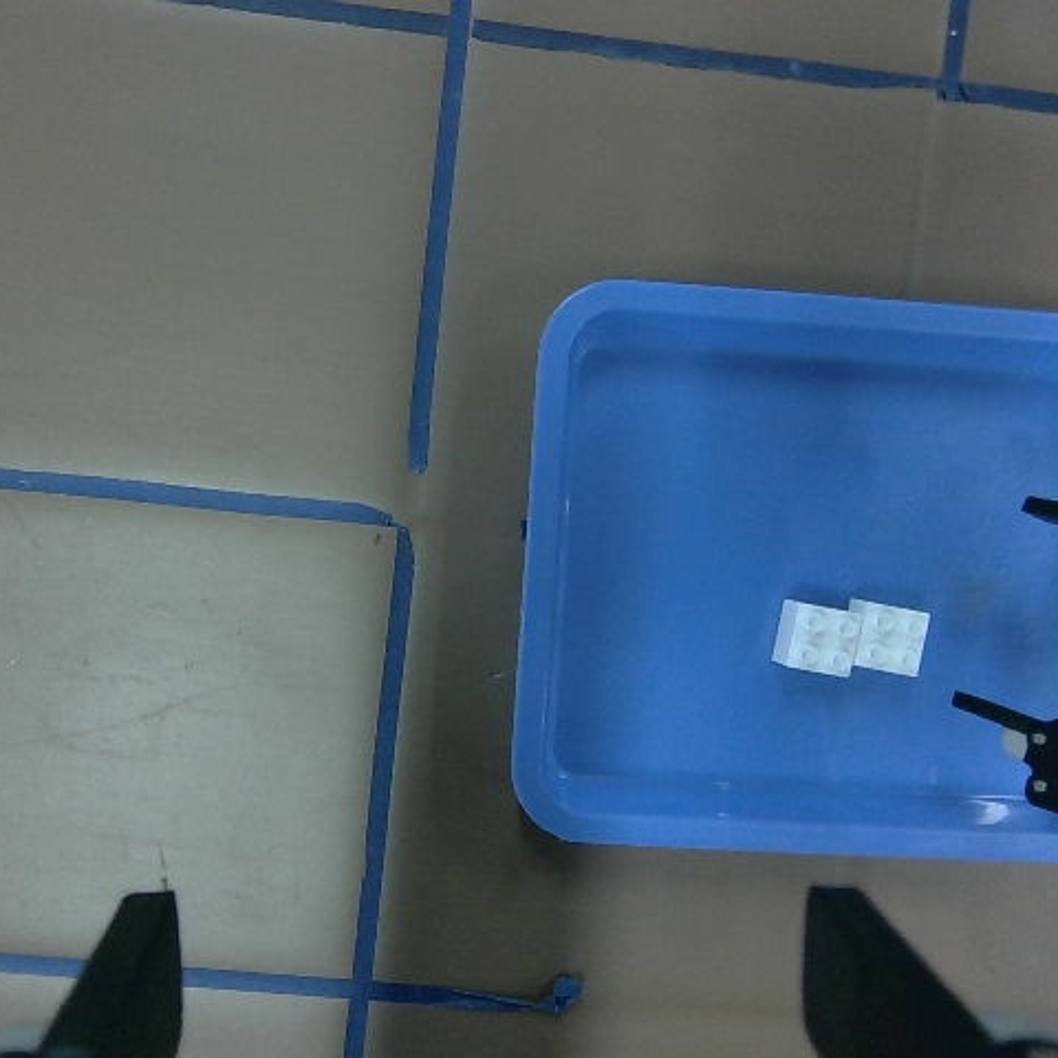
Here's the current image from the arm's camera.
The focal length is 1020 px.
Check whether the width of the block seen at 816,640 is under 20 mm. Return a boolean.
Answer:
False
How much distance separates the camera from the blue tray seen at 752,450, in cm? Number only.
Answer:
51.1
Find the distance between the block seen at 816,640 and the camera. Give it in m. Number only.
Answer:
0.496
